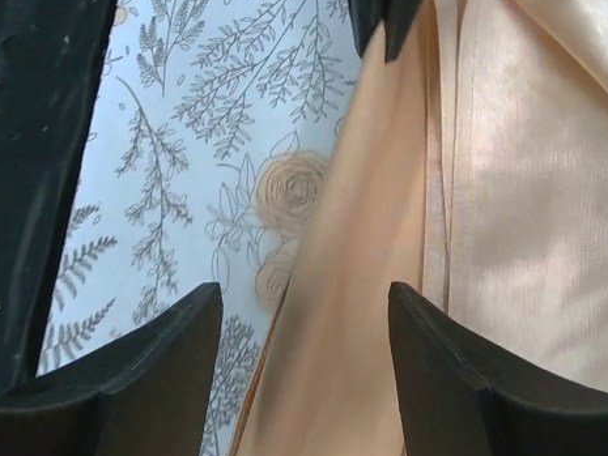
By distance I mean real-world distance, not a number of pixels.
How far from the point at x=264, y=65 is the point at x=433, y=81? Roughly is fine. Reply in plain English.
3 in or so.
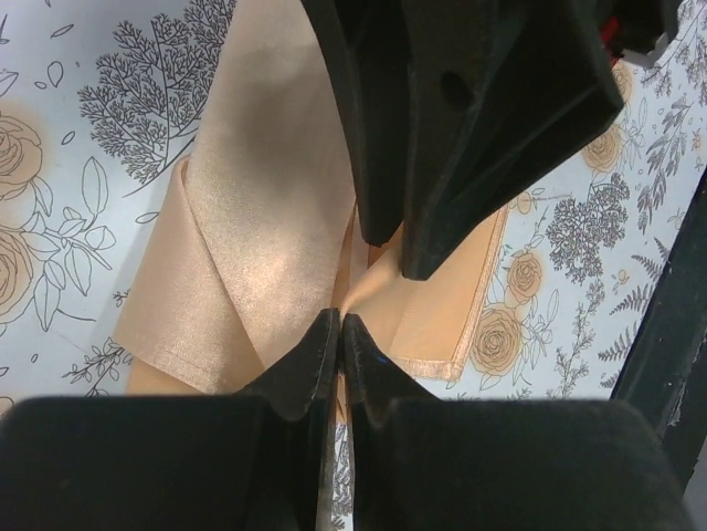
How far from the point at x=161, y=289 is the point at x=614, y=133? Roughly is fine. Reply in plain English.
11 in or so.
